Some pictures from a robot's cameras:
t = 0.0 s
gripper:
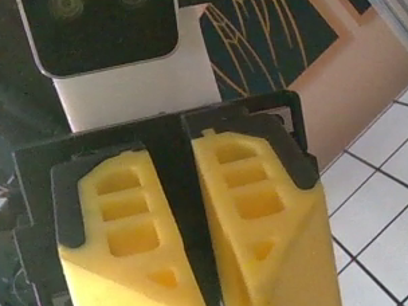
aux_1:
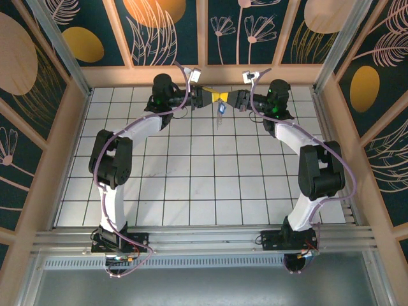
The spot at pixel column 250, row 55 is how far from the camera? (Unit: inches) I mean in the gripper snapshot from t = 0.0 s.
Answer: 30.4 inches
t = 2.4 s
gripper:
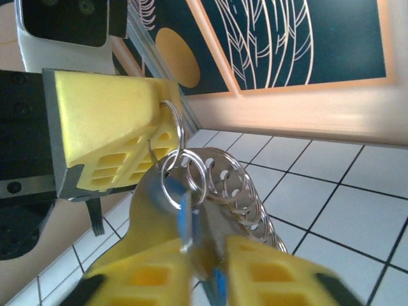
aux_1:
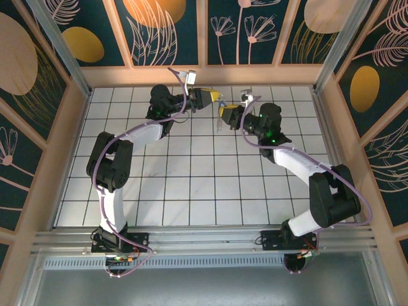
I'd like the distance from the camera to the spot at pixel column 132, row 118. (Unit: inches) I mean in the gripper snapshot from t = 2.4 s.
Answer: 3.2 inches
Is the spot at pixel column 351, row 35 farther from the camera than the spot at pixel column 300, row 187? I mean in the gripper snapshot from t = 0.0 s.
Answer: yes
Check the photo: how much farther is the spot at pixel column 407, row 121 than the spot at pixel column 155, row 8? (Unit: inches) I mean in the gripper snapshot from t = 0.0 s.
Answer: 20.9 inches
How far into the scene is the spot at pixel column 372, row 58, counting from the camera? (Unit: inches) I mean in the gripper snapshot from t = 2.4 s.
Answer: 14.6 inches
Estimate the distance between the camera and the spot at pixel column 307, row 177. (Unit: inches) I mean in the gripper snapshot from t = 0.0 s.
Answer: 5.0 inches
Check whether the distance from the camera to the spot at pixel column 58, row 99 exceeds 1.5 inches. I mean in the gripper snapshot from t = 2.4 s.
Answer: yes
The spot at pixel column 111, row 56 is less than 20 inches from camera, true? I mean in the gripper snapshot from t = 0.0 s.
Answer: yes
